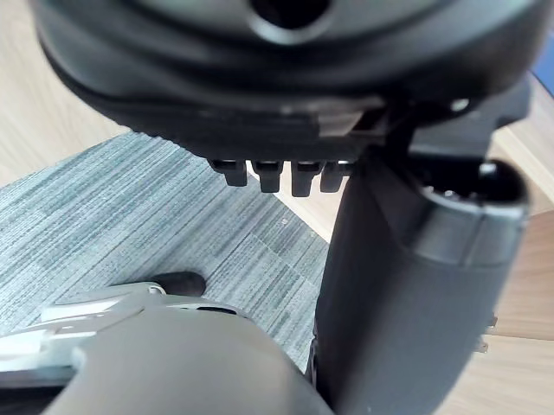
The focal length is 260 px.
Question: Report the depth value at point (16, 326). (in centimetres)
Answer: 44.4cm

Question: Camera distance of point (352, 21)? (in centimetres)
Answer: 3.5cm

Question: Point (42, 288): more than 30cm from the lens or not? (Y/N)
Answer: Y

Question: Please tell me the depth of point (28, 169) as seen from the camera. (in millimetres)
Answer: 443mm

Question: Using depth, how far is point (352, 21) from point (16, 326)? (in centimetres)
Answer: 67.0cm

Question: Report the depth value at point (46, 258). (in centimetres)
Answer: 48.1cm

